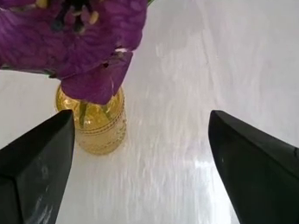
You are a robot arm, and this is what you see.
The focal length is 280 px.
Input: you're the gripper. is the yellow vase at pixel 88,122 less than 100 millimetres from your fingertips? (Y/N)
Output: N
